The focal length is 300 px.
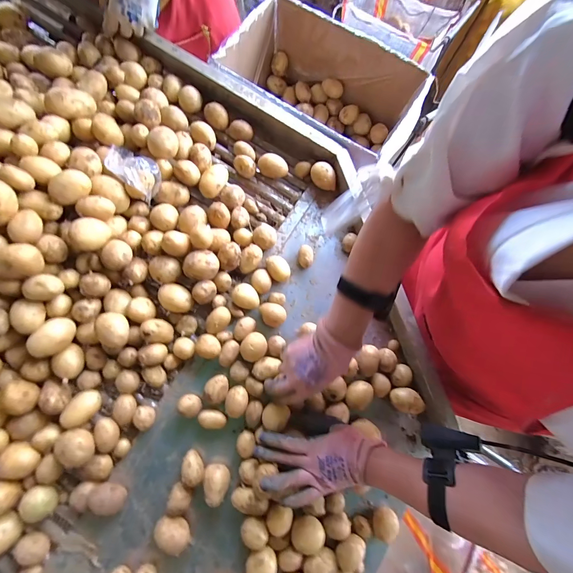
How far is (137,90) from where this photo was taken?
2.026 feet

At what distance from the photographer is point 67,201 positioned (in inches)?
18.89

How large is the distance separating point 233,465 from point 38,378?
33.1 centimetres

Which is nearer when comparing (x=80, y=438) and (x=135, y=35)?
(x=80, y=438)

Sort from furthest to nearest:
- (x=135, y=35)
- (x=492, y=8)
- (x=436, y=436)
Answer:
(x=492, y=8) → (x=135, y=35) → (x=436, y=436)

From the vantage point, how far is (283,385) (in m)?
0.447

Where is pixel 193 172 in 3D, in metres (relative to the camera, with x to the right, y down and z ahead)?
(-0.170, -0.210, 0.559)

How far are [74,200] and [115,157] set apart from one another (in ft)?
0.387

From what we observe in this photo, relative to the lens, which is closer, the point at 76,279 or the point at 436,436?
the point at 436,436

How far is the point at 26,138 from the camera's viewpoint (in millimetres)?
467

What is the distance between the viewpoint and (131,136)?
553 mm

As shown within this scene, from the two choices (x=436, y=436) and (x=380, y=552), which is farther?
(x=380, y=552)

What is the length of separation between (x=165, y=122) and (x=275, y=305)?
40.9 centimetres

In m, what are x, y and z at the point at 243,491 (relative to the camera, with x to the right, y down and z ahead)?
(-0.066, 0.315, 0.469)

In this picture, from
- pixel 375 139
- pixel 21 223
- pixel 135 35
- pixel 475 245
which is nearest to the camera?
pixel 475 245

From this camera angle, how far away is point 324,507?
476mm

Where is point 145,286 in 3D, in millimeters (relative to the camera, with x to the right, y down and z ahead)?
(-252, 0, 544)

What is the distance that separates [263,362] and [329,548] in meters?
0.295

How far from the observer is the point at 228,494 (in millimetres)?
483

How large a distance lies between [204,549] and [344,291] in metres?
0.445

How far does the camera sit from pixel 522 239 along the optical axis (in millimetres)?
204

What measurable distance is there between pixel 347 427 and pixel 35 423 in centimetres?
47.1

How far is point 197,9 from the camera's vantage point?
634mm
